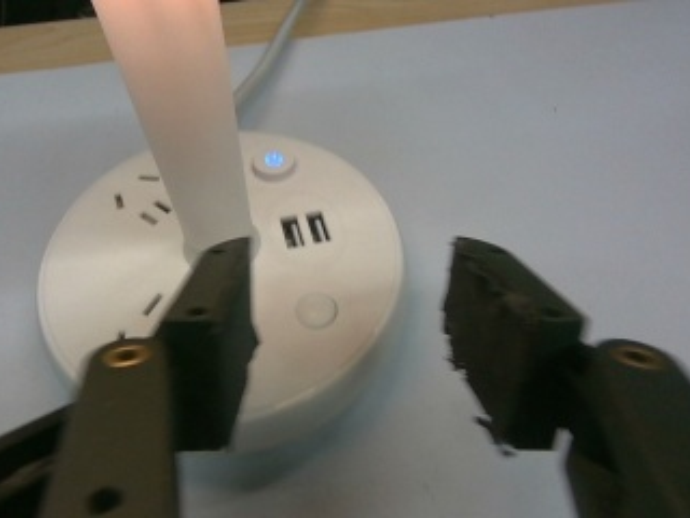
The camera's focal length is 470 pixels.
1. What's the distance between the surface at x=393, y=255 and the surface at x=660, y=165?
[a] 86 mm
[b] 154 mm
[b]
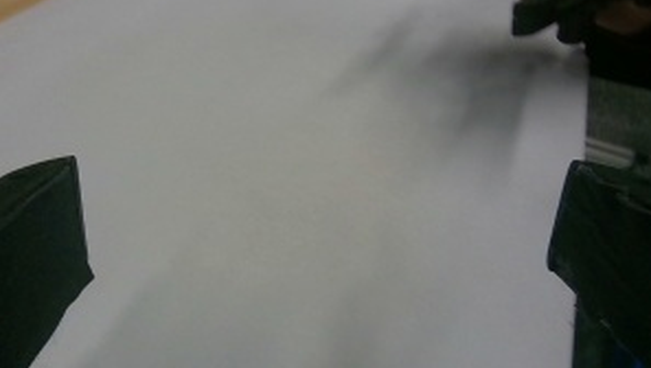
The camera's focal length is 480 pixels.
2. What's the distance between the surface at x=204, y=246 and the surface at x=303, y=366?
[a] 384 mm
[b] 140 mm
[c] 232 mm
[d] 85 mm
[d]
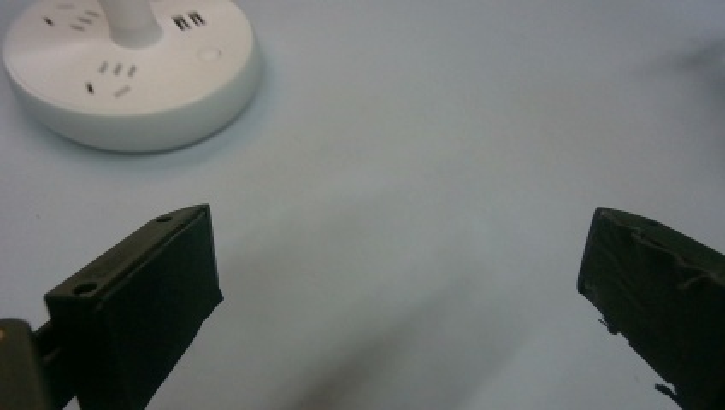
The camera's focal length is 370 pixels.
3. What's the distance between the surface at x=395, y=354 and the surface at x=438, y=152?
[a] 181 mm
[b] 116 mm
[b]
